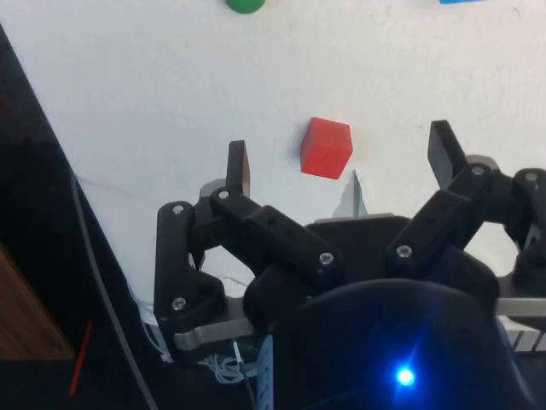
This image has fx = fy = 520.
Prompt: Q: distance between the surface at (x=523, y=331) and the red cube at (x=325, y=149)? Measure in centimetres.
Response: 61.7cm.

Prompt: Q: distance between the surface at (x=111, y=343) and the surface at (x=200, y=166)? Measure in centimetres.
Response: 66.1cm.

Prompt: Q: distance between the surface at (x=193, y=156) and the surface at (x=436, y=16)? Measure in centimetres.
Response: 33.2cm.

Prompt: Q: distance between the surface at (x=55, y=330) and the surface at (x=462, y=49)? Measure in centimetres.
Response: 92.0cm.

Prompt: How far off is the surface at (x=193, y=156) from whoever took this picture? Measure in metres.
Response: 0.677m.

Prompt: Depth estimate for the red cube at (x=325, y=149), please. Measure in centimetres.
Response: 59.8cm.

